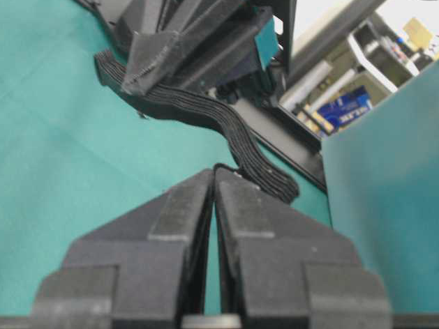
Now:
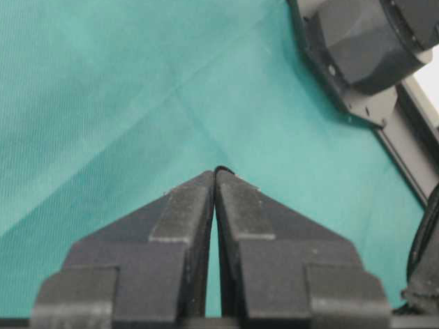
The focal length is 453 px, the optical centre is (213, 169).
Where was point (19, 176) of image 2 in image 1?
out of view
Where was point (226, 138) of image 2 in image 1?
[66, 121]
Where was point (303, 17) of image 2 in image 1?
[108, 22]
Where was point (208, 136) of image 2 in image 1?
[48, 122]
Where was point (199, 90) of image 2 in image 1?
[29, 90]
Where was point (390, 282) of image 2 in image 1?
hidden
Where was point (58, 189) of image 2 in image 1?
out of view
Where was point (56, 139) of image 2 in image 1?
out of view
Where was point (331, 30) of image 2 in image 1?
[136, 26]
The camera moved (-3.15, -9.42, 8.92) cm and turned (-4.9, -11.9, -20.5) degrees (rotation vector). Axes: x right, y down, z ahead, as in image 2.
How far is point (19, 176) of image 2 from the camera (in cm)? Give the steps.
Match in image 1: out of view, so can't triangulate
Depth ≈ 24.7 cm
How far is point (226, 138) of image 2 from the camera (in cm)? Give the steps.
Match in image 1: (66, 121)
Lens distortion: small
Without the rotation = (66, 121) rotated by (4.9, 11.9, 20.5) degrees = (193, 54)
Parallax in y = 54 - 138 = -84 px
Pixels from centre = 54 - 169 = -115 px
Depth = (focal length * move down - pixels from centre * move ahead) / parallax = (453 * (-9.42) - (-115) * 8.92) / (-84) = (-4267.26 - (-1025.8)) / (-84) = -3241.46 / (-84) = 38.6 cm
